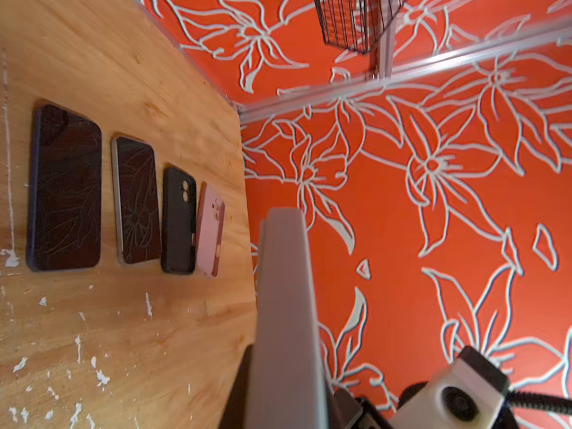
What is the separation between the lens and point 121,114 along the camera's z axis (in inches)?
15.53

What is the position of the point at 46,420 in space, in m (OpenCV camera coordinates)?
(-0.197, 0.156, 0.271)

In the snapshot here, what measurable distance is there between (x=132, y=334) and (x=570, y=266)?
0.81 m

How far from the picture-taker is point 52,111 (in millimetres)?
289

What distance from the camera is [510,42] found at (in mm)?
733

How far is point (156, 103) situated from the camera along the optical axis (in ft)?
1.55

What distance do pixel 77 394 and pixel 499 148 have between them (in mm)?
851

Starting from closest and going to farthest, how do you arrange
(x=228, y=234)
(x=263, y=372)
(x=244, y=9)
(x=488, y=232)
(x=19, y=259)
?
(x=263, y=372) → (x=19, y=259) → (x=244, y=9) → (x=228, y=234) → (x=488, y=232)

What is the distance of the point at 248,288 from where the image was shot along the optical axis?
2.390 ft

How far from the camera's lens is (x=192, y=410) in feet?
1.53

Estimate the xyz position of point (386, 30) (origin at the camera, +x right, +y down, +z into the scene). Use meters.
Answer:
(0.201, -0.345, 0.612)

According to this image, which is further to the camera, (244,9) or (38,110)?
(244,9)

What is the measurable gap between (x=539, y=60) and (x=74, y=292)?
3.214 feet

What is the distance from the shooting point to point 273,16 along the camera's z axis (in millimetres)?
570

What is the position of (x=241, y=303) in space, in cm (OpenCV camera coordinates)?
(-9.4, 16.8, 67.6)

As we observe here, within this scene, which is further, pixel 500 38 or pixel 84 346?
pixel 500 38

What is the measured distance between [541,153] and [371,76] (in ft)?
1.33

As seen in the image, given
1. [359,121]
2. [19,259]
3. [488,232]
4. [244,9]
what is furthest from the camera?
[359,121]

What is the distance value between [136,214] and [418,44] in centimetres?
69.7

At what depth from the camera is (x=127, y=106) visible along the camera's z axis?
0.41 meters

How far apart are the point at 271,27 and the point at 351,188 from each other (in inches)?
15.84

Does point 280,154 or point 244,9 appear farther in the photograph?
point 280,154

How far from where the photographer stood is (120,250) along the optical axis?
36.3cm
